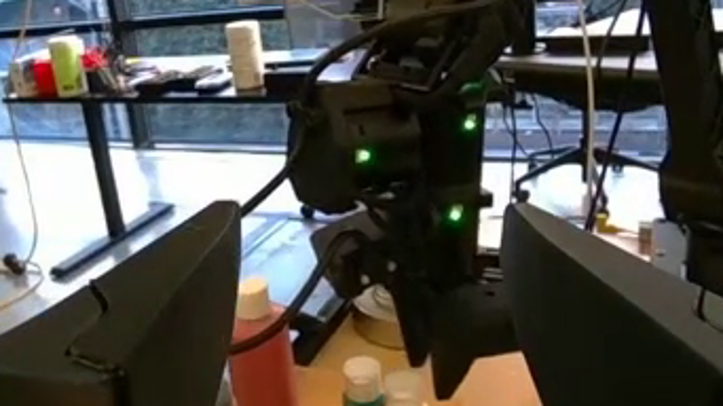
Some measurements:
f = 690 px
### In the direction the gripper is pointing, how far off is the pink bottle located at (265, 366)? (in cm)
31 cm

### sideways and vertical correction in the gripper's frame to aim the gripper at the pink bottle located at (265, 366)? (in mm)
42 mm left; 291 mm down

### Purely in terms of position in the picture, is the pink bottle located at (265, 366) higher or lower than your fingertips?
lower

